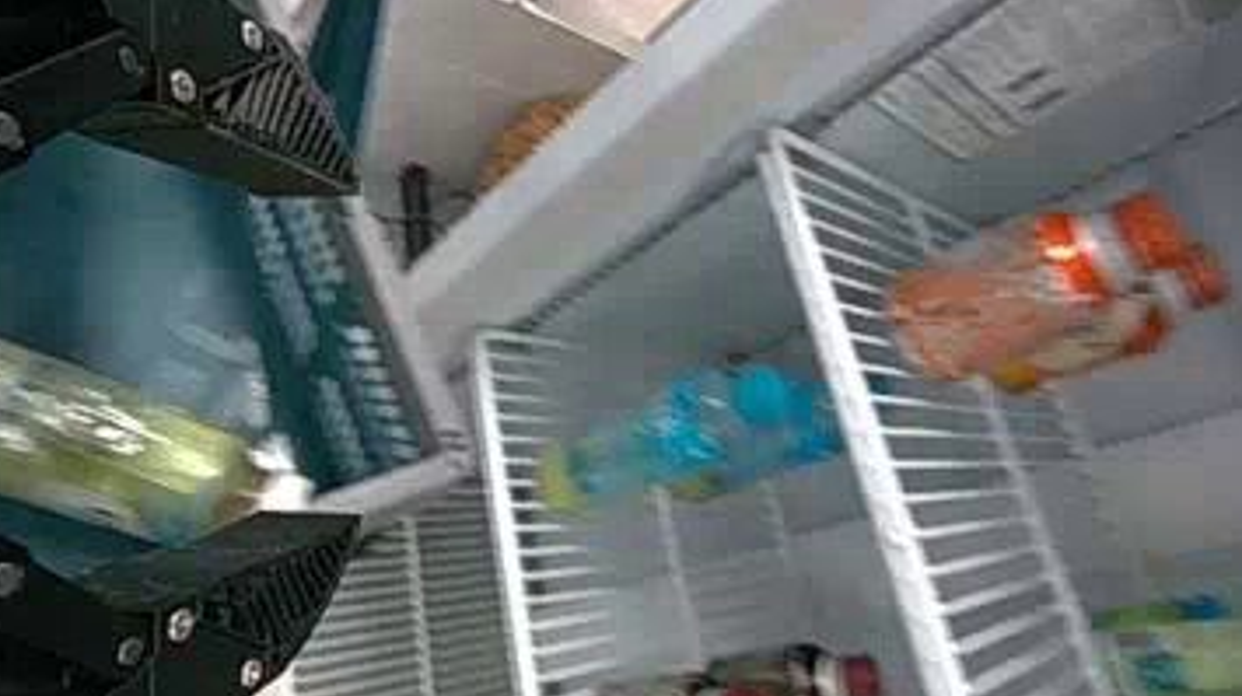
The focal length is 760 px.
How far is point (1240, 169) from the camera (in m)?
0.53
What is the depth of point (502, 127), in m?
1.53
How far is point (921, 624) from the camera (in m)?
0.32
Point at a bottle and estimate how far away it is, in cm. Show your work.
Pixel: (1019, 281)
Endpoints: (1007, 224), (1062, 329)
Size in pixels = √((1062 − 1007)² + (329 − 224)²) = 119 px
Real size ≈ 5.7 cm
Depth = focal length × real size ÷ size in pixels = 760 × 5.7 ÷ 119 = 36.4 cm
